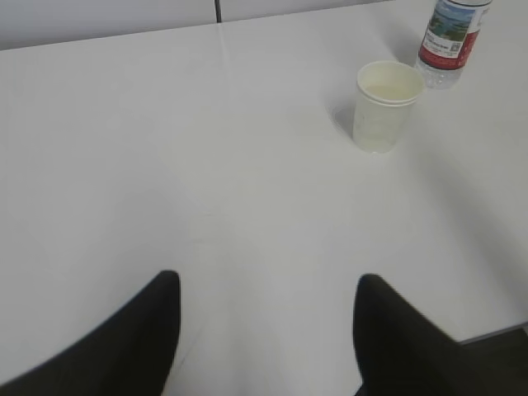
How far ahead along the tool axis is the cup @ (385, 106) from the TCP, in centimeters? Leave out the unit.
32.5
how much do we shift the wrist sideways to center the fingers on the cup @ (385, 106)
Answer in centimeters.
right 12.2
